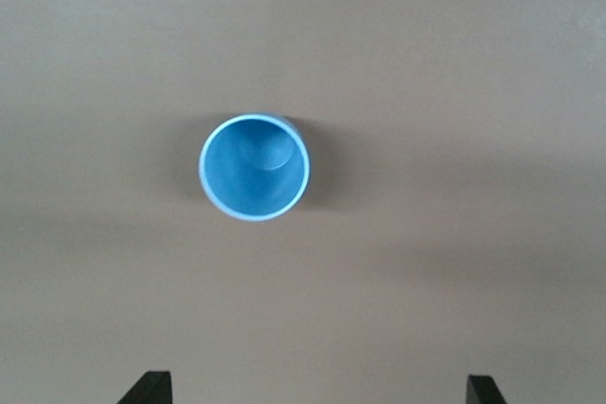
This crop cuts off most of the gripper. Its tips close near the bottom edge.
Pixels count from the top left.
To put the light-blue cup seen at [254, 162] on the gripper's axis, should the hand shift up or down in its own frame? Up
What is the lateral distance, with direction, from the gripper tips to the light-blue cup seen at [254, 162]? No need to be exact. 0.08m left
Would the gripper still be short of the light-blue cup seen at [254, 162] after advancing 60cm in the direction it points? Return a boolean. False
